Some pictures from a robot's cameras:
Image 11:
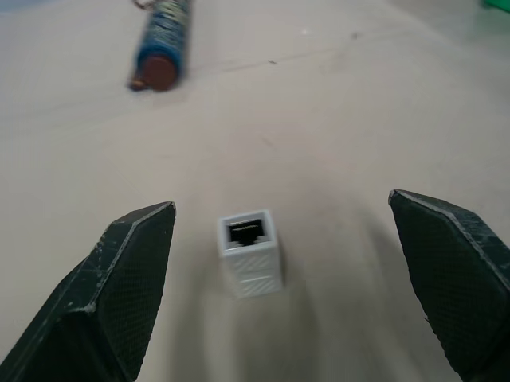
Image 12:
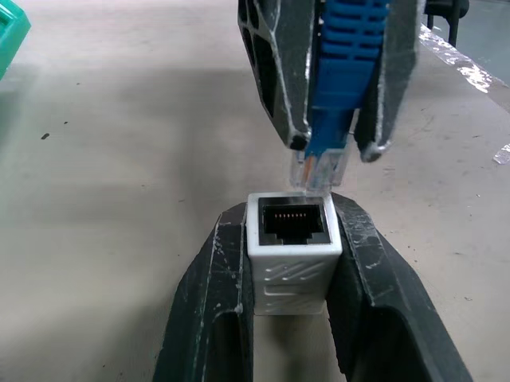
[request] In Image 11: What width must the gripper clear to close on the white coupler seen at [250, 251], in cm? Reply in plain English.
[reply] Edge to edge, the white coupler seen at [250, 251] spans 2.0 centimetres.
